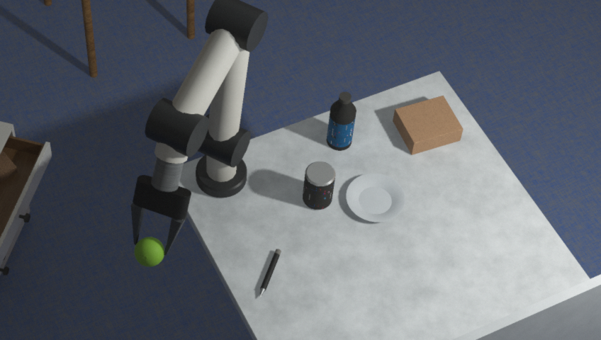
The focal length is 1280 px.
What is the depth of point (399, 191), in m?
3.203
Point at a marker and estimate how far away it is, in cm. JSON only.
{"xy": [270, 271], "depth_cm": 304.4}
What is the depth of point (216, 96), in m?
2.948
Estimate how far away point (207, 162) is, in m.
3.139
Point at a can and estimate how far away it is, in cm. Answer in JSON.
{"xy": [318, 185], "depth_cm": 308.5}
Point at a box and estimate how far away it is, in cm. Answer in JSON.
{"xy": [427, 125], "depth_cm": 328.6}
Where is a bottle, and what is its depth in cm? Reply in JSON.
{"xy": [341, 122], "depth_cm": 319.2}
